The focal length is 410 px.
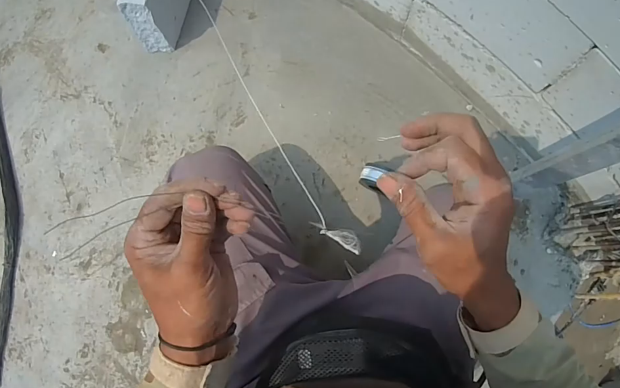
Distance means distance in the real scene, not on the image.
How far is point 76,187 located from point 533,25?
100.0 cm

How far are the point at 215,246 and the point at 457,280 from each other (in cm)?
19.0

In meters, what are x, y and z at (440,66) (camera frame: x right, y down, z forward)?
(0.291, -0.288, 0.844)

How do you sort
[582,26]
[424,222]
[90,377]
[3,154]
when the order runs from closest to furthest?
[424,222]
[582,26]
[90,377]
[3,154]

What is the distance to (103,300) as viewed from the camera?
2.684 feet

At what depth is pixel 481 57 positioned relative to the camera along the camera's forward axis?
697 mm

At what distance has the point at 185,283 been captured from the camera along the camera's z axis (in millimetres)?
261

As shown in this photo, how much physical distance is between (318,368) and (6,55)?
127.8 cm

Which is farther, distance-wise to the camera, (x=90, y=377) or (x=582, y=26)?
(x=90, y=377)

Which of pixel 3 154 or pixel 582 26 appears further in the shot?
pixel 3 154

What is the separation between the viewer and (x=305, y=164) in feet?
2.78

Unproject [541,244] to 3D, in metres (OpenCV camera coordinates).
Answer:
(0.527, 0.108, 0.807)

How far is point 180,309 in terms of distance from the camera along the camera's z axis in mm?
265

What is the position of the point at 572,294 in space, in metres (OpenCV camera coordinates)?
(0.630, 0.232, 0.799)

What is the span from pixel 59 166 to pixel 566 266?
125.2cm

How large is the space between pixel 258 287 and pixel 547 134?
0.63m

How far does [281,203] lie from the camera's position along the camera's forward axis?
0.84 m

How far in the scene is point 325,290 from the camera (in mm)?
553

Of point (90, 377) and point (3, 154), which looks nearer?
point (90, 377)

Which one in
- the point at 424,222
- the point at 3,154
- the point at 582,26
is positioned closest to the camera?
the point at 424,222

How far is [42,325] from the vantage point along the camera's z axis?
2.657 ft

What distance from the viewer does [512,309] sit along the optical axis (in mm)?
287

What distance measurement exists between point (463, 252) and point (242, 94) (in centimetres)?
71.7
